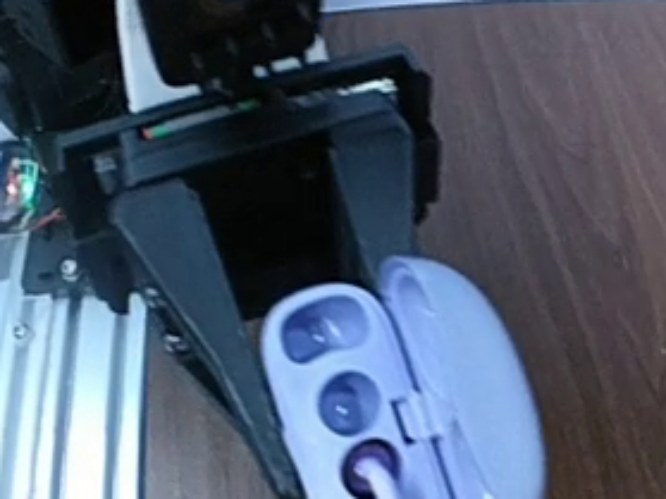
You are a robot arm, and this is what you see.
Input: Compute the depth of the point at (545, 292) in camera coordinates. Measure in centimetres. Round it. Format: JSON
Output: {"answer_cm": 44}
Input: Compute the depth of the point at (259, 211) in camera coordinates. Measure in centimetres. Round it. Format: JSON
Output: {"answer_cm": 21}
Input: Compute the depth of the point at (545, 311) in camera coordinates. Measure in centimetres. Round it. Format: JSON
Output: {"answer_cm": 44}
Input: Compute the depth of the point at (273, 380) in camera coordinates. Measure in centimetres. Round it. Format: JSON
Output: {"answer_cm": 16}
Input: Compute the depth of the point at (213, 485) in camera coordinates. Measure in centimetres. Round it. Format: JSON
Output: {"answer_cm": 39}
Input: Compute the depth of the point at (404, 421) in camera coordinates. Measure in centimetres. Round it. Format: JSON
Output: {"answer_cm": 16}
